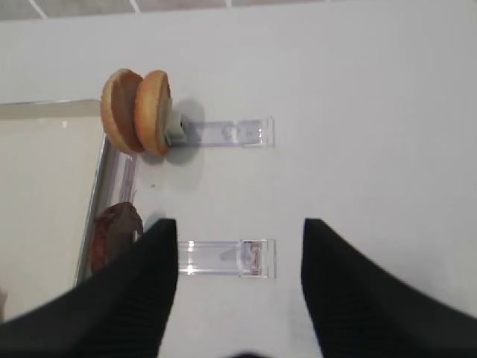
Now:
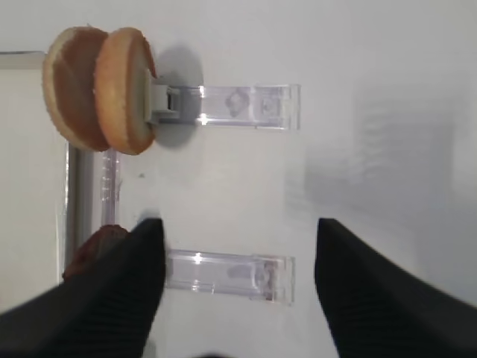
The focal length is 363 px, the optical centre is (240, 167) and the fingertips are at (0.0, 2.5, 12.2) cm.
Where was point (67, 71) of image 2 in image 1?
[120, 89]
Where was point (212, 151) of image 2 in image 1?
[210, 164]
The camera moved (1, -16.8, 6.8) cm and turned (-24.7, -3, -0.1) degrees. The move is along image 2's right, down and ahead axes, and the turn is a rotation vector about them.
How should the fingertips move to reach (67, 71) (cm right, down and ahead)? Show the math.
Same point in image 1: (120, 89)
Lens distortion: small
Without the rotation = (120, 89) rotated by (24.7, 3, 0.1) degrees = (118, -102)
Parallax in y = -102 - 71 = -173 px
Pixels from centre = -102 - 167 = -269 px
Depth = (focal length · move down - pixels from centre · move ahead) / parallax = (363 · (-16.8) - (-269) · 6.8) / (-173) = (-6098.4 - (-1829.2)) / (-173) = -4269.2 / (-173) = 24.7 cm
Right of the camera ≈ -11.7 cm
Down from the camera ≈ -6.4 cm
Offset = (right, down, depth) - fingertips = (-11.7, -6.4, 24.7) - (0.0, 2.5, 12.2) = (-11.7, -8.9, 12.5) cm
Between the fingers? no
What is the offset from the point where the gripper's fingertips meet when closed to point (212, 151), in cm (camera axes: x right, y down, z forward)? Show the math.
Same point in image 1: (210, 164)
Lens distortion: small
Without the rotation = (210, 164) rotated by (24.7, 3, 0.1) degrees = (227, -3)
Parallax in y = -3 - 151 = -154 px
Pixels from centre = -3 - 167 = -170 px
Depth = (focal length · move down - pixels from centre · move ahead) / parallax = (363 · (-16.8) - (-170) · 6.8) / (-154) = (-6098.4 - (-1156)) / (-154) = -4942.4 / (-154) = 32.1 cm
Right of the camera = (x - centre x) · depth / focal length = (212 - 240) · 32.1 / 363 = -2.5 cm
Down from the camera = (y - centre y) · depth / focal length = (151 - 167) · 32.1 / 363 = -1.4 cm
Offset = (right, down, depth) - fingertips = (-2.5, -1.4, 32.1) - (0.0, 2.5, 12.2) = (-2.5, -3.9, 19.9) cm
Between the fingers? no
